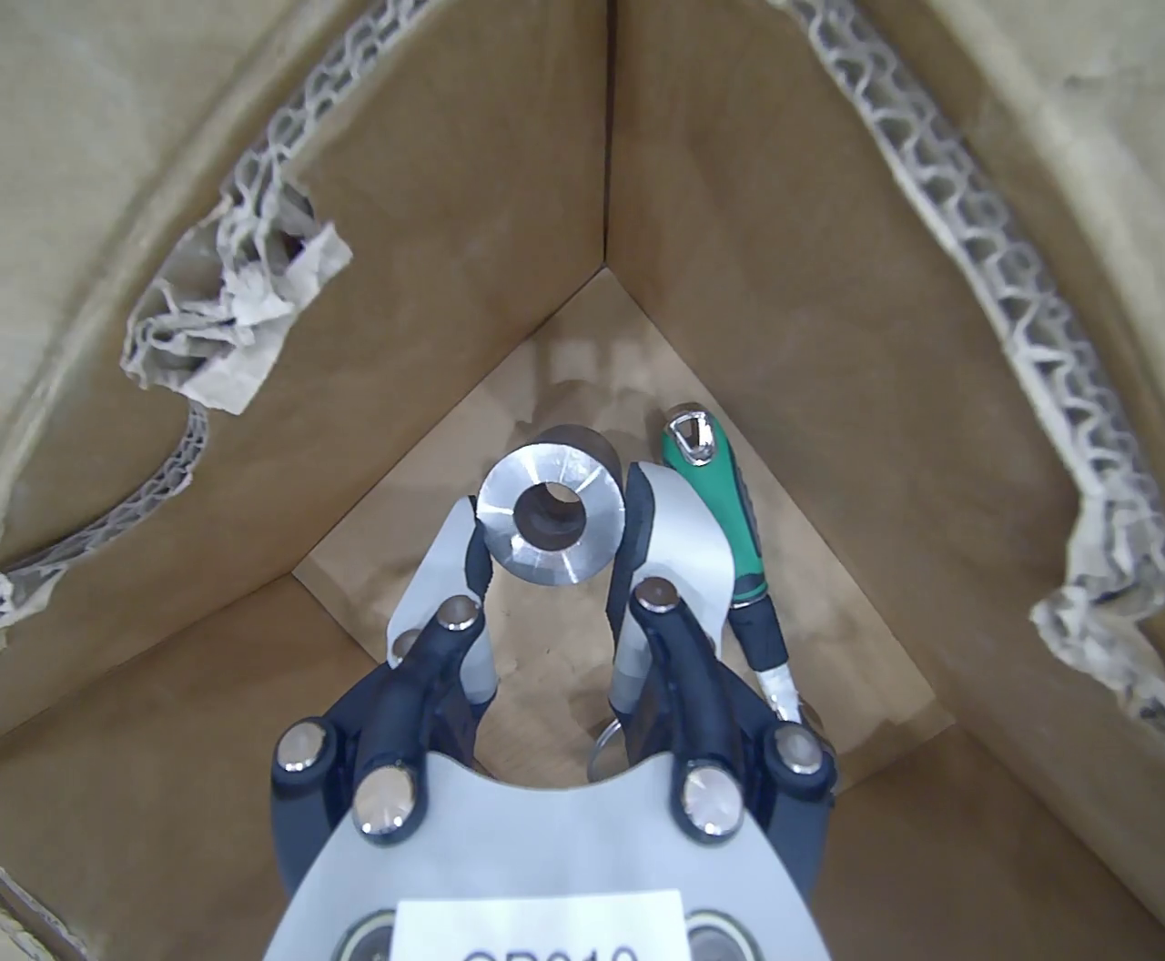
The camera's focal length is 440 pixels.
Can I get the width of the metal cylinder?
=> About 0.037 m.
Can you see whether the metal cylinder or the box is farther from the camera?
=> The metal cylinder is farther.
